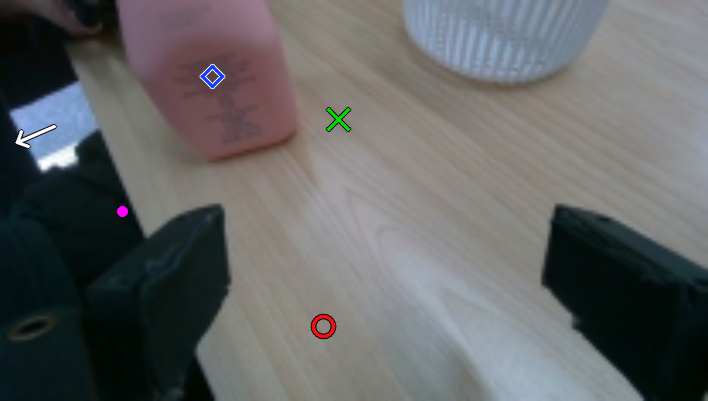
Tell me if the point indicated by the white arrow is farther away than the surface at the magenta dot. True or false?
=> True
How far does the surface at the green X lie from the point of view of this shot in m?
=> 0.227
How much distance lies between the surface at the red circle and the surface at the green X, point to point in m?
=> 0.126
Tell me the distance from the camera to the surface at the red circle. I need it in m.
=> 0.156
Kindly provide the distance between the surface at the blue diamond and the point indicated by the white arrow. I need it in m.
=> 0.343
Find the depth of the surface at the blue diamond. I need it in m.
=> 0.167
